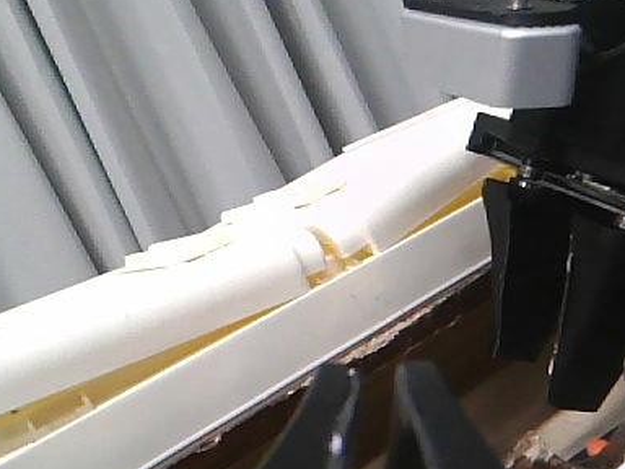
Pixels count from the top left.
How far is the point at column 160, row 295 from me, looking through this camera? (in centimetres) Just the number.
30.7

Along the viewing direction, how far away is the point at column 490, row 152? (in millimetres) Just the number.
313

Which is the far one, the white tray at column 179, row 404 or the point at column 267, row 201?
point at column 267, row 201

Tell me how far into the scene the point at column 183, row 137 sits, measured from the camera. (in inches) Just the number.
34.9

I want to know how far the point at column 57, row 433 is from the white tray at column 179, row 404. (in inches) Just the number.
1.6

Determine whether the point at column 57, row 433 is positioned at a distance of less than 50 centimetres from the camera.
yes

